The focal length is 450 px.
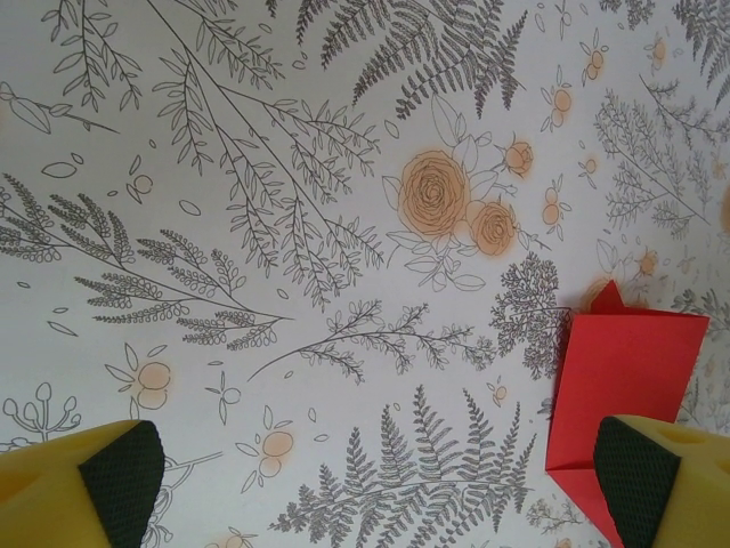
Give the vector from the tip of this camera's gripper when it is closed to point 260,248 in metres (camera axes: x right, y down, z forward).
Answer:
(-0.044, -0.045, 0.078)

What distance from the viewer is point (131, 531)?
0.275 feet

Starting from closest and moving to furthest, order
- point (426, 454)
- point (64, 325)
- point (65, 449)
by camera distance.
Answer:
1. point (65, 449)
2. point (64, 325)
3. point (426, 454)

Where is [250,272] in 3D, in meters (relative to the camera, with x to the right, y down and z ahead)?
(-0.046, -0.001, 0.171)

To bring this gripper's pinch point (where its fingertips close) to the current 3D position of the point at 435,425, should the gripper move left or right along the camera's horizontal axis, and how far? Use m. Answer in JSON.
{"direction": "right", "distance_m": 0.032}

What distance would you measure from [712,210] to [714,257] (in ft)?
0.122

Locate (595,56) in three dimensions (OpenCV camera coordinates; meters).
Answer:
(0.128, -0.123, 0.249)

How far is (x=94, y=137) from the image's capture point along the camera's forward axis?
0.142m

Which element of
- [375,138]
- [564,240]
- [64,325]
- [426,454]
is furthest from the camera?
[564,240]

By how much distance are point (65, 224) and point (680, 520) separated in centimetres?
17.1

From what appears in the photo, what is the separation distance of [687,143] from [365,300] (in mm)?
265

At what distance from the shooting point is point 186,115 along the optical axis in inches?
6.04

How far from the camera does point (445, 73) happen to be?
0.663 ft

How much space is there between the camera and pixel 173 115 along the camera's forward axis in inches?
5.98

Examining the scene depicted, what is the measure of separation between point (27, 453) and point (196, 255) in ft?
0.306

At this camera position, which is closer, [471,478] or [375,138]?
[375,138]

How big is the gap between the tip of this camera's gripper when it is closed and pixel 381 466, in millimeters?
131

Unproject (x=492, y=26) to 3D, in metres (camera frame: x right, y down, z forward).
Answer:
(0.059, -0.119, 0.212)

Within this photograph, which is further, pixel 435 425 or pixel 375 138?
pixel 435 425

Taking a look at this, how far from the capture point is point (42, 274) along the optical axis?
14.0 centimetres

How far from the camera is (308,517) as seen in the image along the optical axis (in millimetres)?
196

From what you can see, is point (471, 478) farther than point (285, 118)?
Yes

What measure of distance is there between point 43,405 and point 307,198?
11.5 cm

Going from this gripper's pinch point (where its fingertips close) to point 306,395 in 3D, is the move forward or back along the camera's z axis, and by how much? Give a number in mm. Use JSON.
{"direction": "forward", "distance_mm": 95}

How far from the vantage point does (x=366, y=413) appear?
0.670ft

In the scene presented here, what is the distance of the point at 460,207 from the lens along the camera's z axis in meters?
0.215

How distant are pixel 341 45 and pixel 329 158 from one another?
0.045 meters
